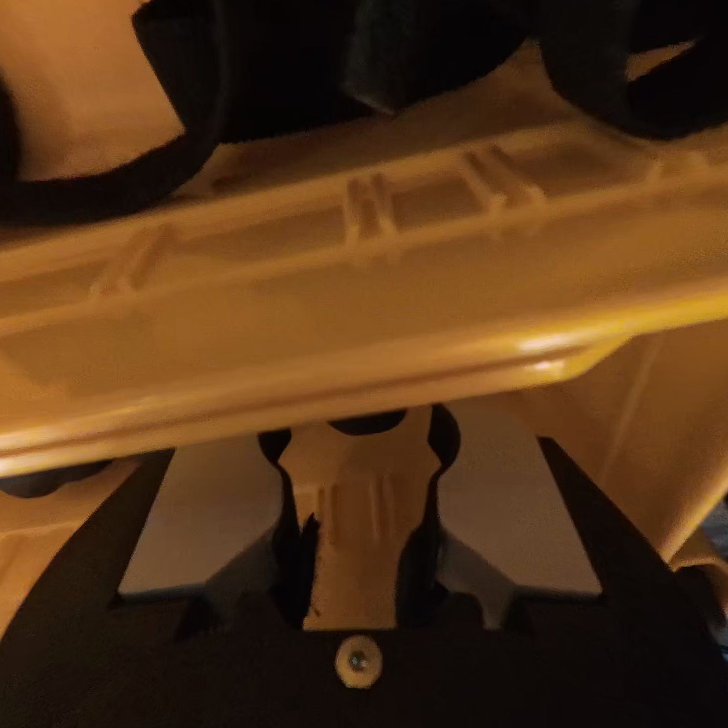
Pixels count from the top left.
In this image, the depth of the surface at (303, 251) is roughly 7 cm.
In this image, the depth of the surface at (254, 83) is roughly 9 cm.
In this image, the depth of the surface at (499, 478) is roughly 8 cm.
